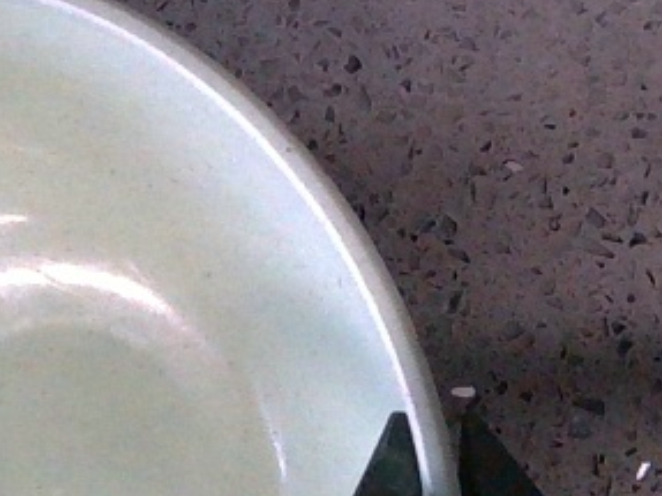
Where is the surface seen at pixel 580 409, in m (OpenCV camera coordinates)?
(0.037, 0.024, 0.135)

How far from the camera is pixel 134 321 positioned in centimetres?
13.8

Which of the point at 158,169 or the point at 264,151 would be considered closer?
the point at 264,151

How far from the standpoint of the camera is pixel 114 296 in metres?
0.138

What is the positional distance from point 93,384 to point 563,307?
0.072 metres

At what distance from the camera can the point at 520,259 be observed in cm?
13.9

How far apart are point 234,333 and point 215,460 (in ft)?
0.063

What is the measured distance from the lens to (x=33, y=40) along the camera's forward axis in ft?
0.330

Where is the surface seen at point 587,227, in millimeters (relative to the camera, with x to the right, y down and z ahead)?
(38, -3, 138)

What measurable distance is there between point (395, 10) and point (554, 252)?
46 millimetres

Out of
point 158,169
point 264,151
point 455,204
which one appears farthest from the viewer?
point 455,204

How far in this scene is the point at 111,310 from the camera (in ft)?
0.455

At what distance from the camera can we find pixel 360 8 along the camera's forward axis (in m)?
0.147

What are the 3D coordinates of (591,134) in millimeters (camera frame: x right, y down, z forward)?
(40, -17, 139)

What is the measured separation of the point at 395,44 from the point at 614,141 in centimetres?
3.7

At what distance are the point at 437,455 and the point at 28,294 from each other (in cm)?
7.9

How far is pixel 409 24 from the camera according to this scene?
14.6cm

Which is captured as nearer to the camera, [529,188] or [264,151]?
[264,151]

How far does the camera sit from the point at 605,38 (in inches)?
5.53

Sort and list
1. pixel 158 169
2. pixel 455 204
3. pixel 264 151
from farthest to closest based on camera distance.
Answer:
pixel 455 204, pixel 158 169, pixel 264 151

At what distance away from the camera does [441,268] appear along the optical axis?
5.53 inches

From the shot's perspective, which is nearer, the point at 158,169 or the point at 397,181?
the point at 158,169

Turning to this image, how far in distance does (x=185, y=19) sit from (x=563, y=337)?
7.9 centimetres
